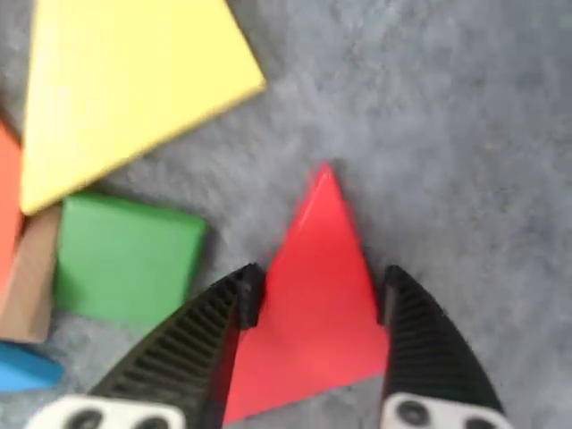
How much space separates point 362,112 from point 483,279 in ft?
0.207

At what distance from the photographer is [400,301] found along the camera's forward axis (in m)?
0.105

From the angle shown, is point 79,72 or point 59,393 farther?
point 59,393

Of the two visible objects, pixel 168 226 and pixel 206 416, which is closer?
pixel 206 416

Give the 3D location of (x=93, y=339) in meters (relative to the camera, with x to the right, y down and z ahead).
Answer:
(-0.058, 0.040, 0.126)

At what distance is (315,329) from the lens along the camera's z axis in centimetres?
12.3

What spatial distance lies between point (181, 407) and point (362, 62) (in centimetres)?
8.3

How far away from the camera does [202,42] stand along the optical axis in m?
0.087

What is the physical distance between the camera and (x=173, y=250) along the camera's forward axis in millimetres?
107

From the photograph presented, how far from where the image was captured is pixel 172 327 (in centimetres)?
9.5

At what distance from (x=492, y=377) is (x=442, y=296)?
0.129 feet

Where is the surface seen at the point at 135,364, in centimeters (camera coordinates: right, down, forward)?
(-3.1, 3.2, 8.5)

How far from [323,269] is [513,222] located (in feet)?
0.179

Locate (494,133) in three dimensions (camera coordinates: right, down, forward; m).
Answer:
(0.054, -0.019, 0.104)

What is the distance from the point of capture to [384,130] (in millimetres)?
102

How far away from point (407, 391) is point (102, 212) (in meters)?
0.080

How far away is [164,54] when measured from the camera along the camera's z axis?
8.8 centimetres

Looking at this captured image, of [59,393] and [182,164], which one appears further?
[59,393]

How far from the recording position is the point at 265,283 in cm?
11.7

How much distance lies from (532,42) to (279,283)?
87 mm

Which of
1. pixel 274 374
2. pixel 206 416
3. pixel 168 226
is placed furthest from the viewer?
pixel 274 374

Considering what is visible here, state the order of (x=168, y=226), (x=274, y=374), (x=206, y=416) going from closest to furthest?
(x=206, y=416) → (x=168, y=226) → (x=274, y=374)

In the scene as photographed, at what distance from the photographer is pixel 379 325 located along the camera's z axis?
0.122m
